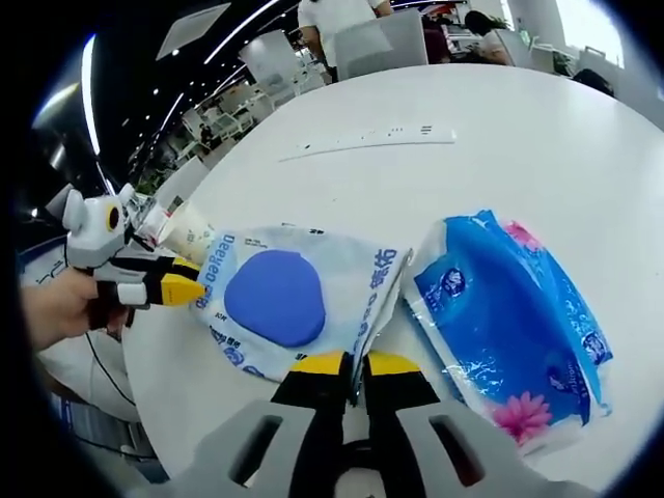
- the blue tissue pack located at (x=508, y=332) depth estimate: 84 mm.
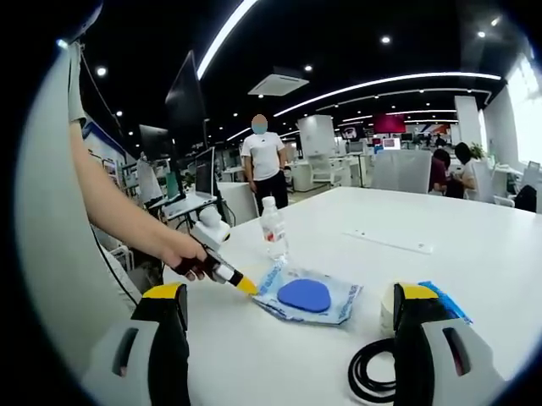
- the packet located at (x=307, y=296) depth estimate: 326 mm.
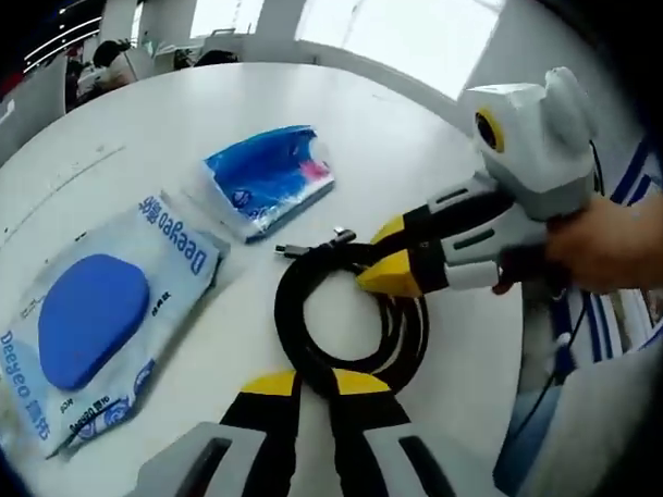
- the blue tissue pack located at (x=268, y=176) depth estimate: 195 mm.
